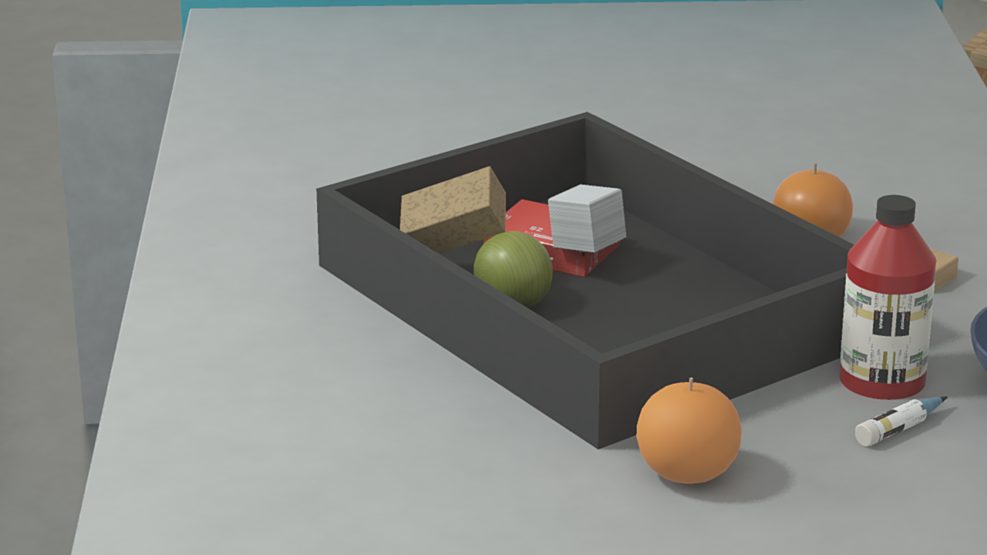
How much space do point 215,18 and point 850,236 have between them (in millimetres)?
857

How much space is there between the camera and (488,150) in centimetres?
221.2

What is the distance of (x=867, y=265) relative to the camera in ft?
6.225

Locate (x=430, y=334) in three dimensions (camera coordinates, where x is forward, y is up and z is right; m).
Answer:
(2.028, -0.047, -0.052)

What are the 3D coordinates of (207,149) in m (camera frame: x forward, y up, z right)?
(2.392, 0.125, -0.281)

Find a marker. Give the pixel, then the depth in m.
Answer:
[895,420], 1.875 m

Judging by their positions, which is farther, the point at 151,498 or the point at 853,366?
the point at 853,366

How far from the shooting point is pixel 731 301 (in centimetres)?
208.7

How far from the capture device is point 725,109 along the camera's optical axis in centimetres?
248.5

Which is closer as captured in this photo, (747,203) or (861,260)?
(861,260)

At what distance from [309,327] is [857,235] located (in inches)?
20.40

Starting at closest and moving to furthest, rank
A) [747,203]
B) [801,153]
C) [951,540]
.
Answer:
[951,540], [747,203], [801,153]

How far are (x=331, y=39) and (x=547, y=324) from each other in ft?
2.817

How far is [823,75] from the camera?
2.568m

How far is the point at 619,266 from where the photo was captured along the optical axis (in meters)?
2.149

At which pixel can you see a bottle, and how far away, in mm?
[888, 306], 1900 mm

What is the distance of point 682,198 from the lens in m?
2.179

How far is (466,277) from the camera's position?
1966 millimetres

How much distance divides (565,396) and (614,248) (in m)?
0.320
